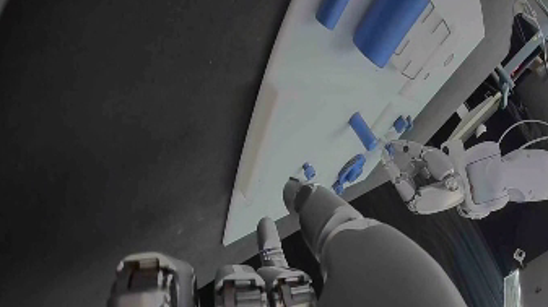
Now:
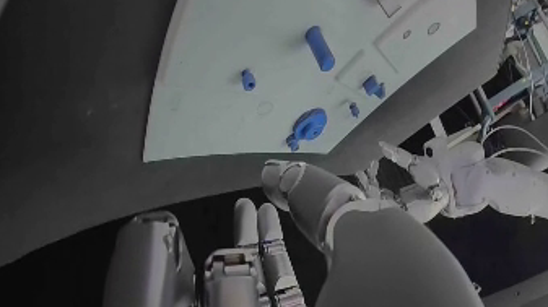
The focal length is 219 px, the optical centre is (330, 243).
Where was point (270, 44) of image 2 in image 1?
[322, 138]
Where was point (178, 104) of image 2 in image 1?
[251, 202]
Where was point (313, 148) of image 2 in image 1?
[353, 183]
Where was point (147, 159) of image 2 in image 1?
[226, 243]
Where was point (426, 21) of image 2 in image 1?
[442, 59]
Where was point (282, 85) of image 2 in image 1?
[330, 156]
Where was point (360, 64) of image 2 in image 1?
[389, 112]
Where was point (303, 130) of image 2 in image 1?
[346, 177]
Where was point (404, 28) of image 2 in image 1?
[424, 73]
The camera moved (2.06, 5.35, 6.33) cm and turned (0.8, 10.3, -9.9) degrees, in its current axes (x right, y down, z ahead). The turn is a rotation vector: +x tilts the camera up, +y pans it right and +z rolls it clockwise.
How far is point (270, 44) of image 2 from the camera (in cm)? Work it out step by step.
Match in image 1: (322, 138)
Lens distortion: too large to triangulate
Estimated depth ~ 16.6 cm
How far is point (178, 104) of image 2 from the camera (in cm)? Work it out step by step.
Match in image 1: (251, 202)
Lens distortion: too large to triangulate
Estimated depth ~ 16.7 cm
